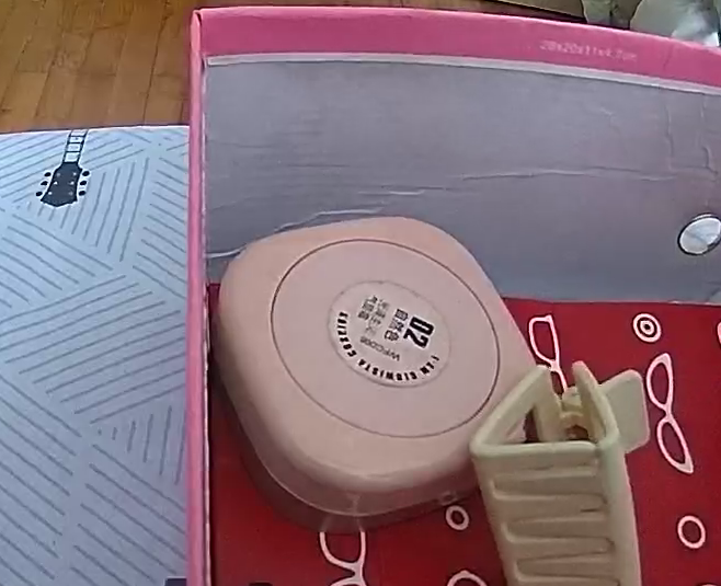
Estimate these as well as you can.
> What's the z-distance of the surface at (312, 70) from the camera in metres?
0.194
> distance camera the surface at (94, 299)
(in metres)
0.258
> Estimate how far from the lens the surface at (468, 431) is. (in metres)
0.180
